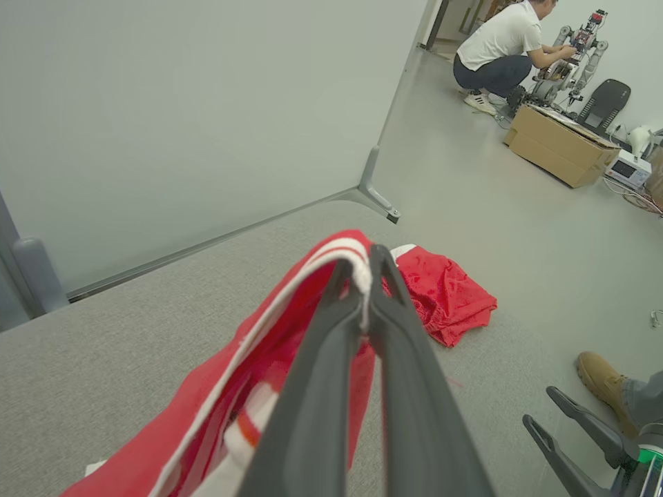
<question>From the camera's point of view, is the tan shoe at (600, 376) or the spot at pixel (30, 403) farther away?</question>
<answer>the tan shoe at (600, 376)</answer>
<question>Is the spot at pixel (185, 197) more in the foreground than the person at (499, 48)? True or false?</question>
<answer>True</answer>
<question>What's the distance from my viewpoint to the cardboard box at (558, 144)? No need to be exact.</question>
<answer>I'd estimate 209 cm.</answer>
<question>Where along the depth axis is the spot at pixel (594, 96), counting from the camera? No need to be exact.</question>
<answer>The spot at pixel (594, 96) sits about 304 cm away.</answer>
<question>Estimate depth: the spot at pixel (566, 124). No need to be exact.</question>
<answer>The depth is 206 cm.</answer>
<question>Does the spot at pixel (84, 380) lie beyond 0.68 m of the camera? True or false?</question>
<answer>False</answer>
